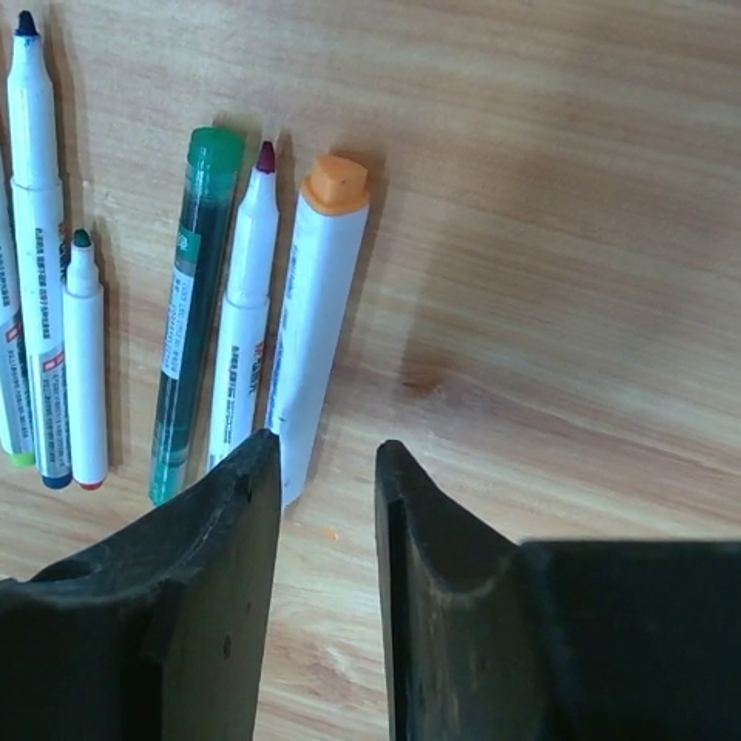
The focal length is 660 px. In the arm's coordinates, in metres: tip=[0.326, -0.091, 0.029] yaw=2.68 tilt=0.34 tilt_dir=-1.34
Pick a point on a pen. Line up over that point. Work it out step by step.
Pen: pixel (215, 153)
Going straight down, the gripper lands at: (341, 406)
Gap right in the image ≈ -0.020 m
Gap up in the image ≈ 0.063 m
Image right, in the arm's axes = (cos(yaw), sin(yaw)) = (cos(2.68), sin(2.68)) = (-0.895, 0.445)
Image up, in the arm's axes = (-sin(yaw), cos(yaw)) = (-0.445, -0.895)
Move = gap right * image right + gap up * image up = -0.020 * (-0.895, 0.445) + 0.063 * (-0.445, -0.895) = (-0.010, -0.065) m
Goal = tip + move = (0.326, -0.091) + (-0.010, -0.065) = (0.316, -0.156) m
Length of the move = sqrt((-0.010)^2 + (-0.065)^2) = 0.066 m
Lined up before the move (within 0.02 m)? 0.066 >= 0.02, so no
